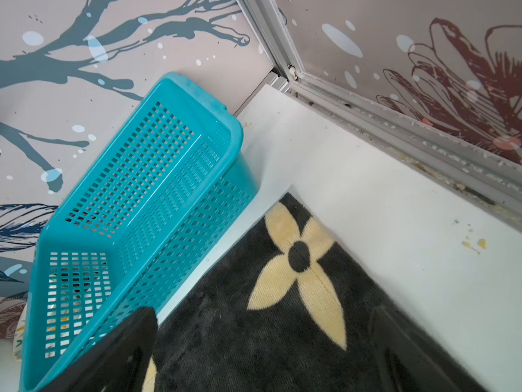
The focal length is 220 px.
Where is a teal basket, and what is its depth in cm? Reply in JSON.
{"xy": [158, 198], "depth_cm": 42.6}
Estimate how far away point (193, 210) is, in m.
0.217
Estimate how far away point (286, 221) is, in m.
0.269
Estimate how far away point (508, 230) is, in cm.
17.5
